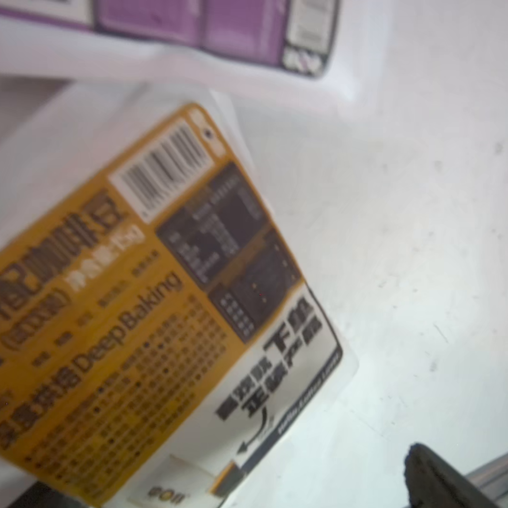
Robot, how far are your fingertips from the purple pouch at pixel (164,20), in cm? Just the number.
10.4
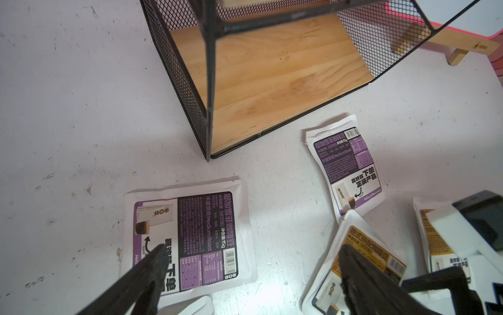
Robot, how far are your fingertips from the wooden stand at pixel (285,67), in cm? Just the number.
22.8
